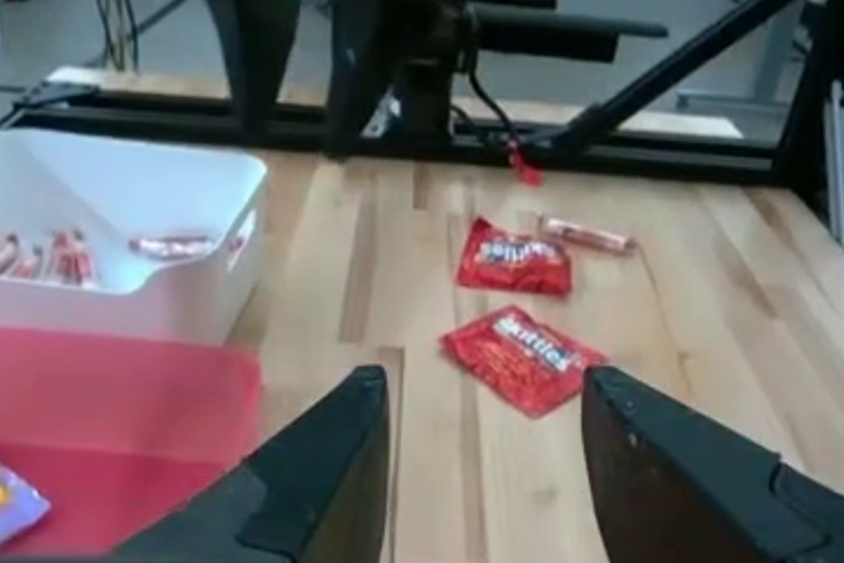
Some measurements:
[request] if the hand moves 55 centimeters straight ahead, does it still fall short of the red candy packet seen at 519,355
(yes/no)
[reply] no
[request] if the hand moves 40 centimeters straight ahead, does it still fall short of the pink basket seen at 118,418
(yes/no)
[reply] no
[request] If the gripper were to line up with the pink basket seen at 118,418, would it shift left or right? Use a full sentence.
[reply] To reach the pink basket seen at 118,418, the hand has to go left.
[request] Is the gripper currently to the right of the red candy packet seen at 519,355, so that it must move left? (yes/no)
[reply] no
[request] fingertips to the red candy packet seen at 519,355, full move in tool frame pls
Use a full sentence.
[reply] The hand-frame displacement from the fingertips to the red candy packet seen at 519,355 is 5.0 centimeters to the right, 15.6 centimeters down and 32.4 centimeters forward.
